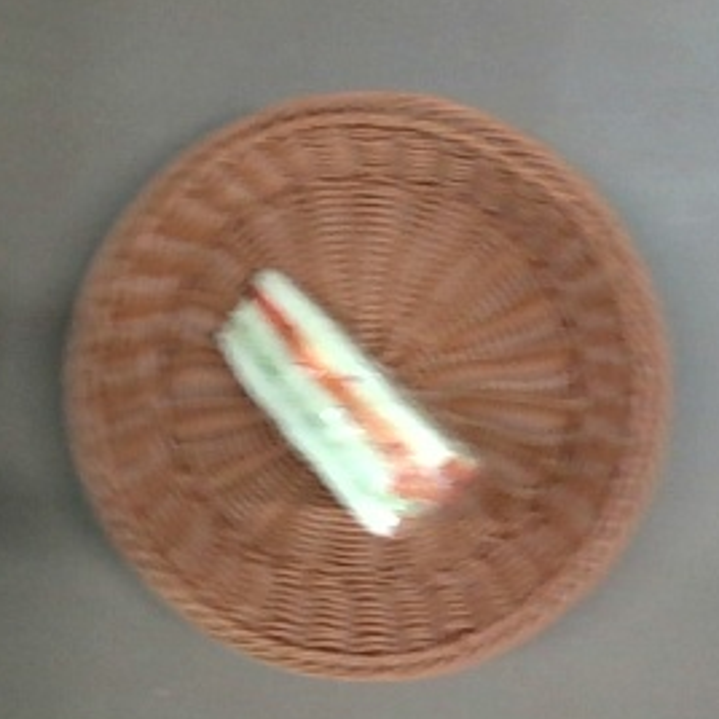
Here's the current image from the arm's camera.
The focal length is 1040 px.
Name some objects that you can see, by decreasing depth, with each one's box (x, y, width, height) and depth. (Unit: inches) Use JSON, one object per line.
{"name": "round wicker basket", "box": [64, 94, 604, 585], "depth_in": 21.3}
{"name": "wrapped snack", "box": [217, 271, 261, 266], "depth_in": 19.7}

